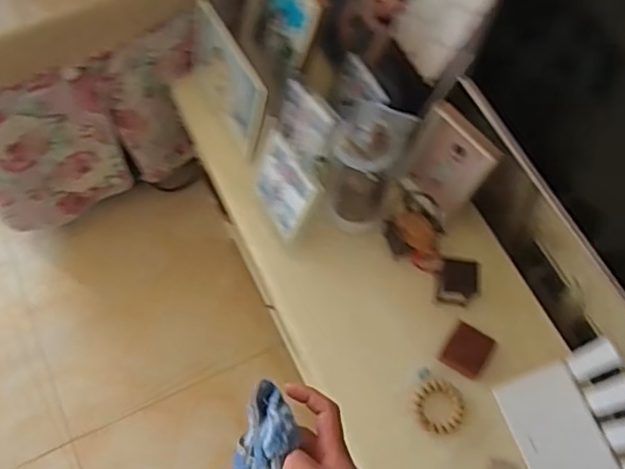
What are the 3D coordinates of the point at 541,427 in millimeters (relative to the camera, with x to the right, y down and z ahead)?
(397, 337, 1014)

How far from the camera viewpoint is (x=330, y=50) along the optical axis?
4.461 feet

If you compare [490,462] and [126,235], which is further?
[126,235]

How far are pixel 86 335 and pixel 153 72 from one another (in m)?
0.747

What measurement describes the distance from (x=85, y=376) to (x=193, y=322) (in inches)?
12.55

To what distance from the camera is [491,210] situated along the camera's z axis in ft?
4.121

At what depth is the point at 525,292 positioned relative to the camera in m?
1.095

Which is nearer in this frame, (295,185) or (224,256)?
(295,185)

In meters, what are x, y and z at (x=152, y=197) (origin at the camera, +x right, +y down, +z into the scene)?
(-0.485, -0.107, 1.755)

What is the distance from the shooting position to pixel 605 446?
98.8cm

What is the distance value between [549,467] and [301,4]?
0.931 meters

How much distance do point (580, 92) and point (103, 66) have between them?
38.16 inches

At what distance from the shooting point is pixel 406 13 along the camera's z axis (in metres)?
1.160

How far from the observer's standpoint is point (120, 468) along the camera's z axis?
4.770ft

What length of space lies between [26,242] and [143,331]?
42.1cm

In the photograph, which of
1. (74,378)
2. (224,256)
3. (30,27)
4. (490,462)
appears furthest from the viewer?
(224,256)

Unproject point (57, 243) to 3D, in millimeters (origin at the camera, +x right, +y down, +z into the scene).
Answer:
(-743, 28, 1676)

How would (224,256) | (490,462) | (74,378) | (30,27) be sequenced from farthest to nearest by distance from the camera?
(224,256) → (74,378) → (30,27) → (490,462)

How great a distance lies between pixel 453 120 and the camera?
1.098 meters

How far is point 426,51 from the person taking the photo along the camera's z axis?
1.125m

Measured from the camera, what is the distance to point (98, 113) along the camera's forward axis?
1352 mm

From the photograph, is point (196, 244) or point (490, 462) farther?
point (196, 244)

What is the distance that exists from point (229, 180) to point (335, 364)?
1.509 feet
